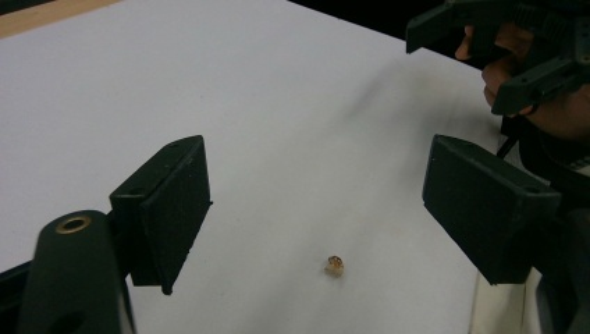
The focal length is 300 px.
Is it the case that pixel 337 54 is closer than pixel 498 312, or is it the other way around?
pixel 498 312

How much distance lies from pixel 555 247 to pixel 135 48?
39.7cm

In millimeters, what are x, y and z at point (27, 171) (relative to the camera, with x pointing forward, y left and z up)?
(221, 198, -4)

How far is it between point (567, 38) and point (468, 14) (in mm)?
65

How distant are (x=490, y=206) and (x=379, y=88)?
286 millimetres

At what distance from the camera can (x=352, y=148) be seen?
0.907 feet

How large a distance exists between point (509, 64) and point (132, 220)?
0.300 m

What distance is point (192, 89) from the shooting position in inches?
12.02

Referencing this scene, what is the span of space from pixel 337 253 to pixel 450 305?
0.078m

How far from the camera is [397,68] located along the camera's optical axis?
376 millimetres

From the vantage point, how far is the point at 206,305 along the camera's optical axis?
176mm

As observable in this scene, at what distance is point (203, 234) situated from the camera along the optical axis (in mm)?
205

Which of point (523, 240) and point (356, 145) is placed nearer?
point (523, 240)

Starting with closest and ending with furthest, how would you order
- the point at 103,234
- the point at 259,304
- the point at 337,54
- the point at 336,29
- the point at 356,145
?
1. the point at 103,234
2. the point at 259,304
3. the point at 356,145
4. the point at 337,54
5. the point at 336,29

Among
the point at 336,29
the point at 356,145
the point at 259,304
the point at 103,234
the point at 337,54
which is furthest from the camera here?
the point at 336,29

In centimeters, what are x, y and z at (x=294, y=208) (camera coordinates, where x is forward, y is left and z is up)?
(22.7, -0.1, -3.1)

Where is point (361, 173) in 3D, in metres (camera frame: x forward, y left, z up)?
(0.257, -0.058, -0.006)

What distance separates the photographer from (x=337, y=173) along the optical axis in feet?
0.835

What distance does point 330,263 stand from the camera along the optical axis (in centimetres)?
19.6

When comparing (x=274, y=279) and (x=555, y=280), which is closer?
(x=555, y=280)

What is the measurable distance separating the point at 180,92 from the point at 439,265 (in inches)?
10.77

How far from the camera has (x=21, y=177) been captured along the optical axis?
0.218m

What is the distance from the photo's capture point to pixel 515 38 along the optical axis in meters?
0.240
